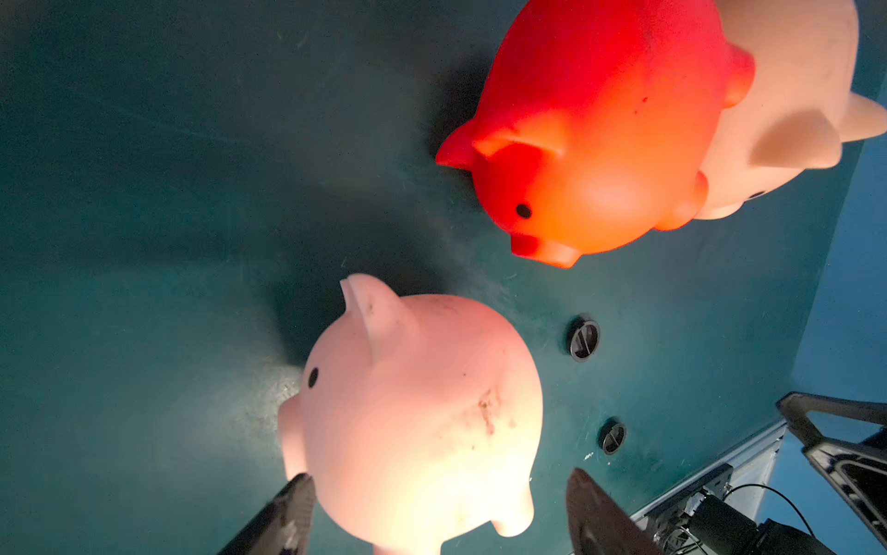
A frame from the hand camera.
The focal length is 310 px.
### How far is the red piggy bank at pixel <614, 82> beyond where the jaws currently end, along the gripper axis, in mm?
62 mm along the approach axis.

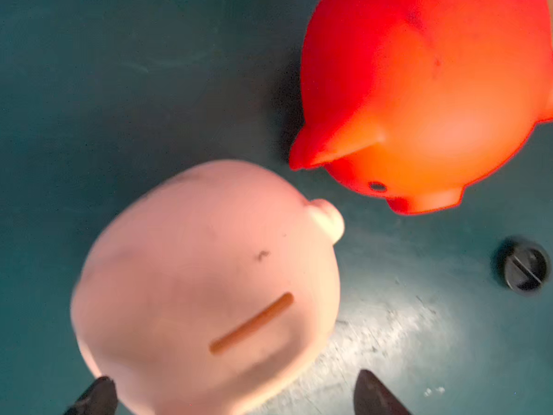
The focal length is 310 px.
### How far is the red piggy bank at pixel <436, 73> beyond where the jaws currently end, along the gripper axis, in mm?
60 mm along the approach axis.

